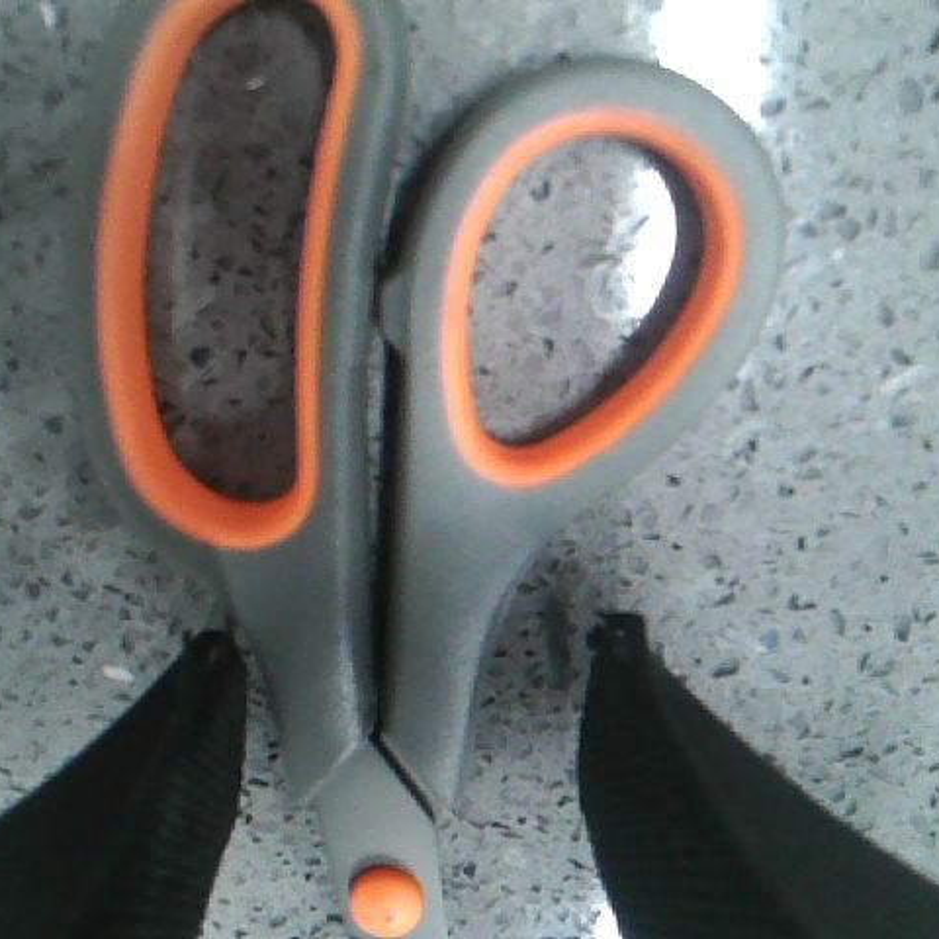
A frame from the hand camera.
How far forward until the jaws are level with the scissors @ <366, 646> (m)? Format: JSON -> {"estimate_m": 0.010}
